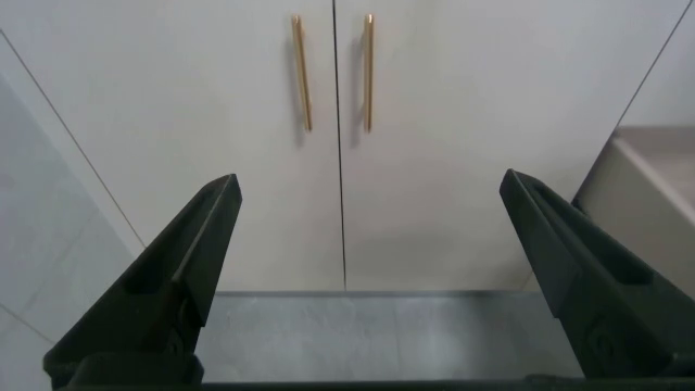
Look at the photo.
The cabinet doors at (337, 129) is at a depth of 50.0 centimeters.
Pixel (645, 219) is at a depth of 50.0 centimeters.
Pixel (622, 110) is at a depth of 47.5 centimeters.
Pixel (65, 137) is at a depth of 52.1 centimeters.
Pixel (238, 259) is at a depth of 69.1 centimeters.
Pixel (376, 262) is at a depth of 69.1 centimeters.
